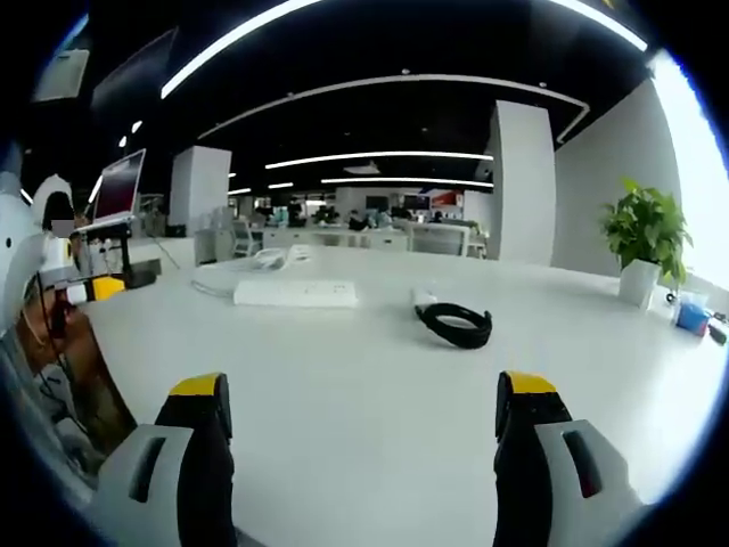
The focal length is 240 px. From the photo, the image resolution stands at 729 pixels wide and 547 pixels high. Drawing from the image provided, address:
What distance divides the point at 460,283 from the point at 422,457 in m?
0.502

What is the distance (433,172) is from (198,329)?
215.44 inches

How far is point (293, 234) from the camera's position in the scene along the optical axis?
114.48 inches

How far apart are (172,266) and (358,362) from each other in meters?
2.143

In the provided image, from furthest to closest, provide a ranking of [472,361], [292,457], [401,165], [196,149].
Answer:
[401,165] > [196,149] > [472,361] > [292,457]

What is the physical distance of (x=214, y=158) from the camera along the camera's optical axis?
12.756 feet

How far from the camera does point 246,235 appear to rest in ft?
10.577

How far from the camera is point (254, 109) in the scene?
2779mm

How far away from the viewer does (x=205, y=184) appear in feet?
12.470

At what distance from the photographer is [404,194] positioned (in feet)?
16.808

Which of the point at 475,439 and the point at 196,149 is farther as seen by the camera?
the point at 196,149

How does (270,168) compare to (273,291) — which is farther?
(270,168)

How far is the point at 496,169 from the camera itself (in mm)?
2516

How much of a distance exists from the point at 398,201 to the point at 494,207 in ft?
9.085

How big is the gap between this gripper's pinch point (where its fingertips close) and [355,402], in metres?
0.068

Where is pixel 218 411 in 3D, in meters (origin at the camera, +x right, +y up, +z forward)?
(-0.055, -0.053, 0.068)

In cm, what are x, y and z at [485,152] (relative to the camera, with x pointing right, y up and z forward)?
(241.6, 236.1, 387.7)

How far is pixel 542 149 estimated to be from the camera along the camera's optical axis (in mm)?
1935

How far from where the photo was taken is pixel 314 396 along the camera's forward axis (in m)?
0.177

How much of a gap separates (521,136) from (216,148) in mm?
5494

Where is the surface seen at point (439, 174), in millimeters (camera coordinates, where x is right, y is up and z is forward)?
(1681, 2147, 4843)

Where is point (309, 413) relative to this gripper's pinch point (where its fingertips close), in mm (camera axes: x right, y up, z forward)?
(-52, -51, 29)

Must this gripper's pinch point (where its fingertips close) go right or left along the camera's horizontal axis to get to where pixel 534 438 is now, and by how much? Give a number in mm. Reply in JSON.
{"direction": "right", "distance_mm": 42}

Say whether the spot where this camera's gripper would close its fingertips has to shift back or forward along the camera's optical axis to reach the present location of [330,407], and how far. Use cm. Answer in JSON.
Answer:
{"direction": "forward", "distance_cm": 3.8}

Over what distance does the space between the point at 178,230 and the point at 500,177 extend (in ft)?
17.477

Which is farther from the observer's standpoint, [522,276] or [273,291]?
[522,276]

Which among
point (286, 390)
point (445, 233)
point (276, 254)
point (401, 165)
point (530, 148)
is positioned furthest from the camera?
point (401, 165)
